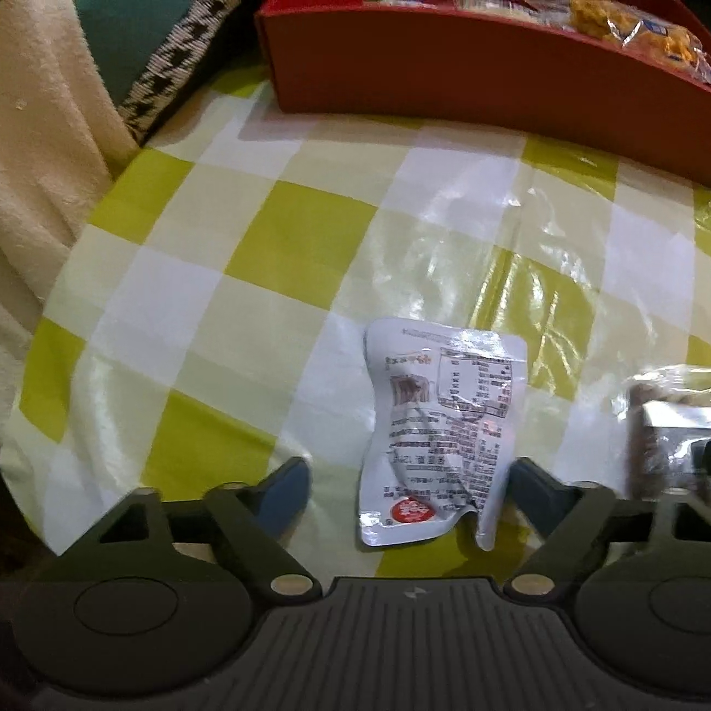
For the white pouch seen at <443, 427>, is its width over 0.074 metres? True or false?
false
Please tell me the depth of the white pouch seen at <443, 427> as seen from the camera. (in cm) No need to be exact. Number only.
15
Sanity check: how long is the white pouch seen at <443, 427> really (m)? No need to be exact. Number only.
0.08
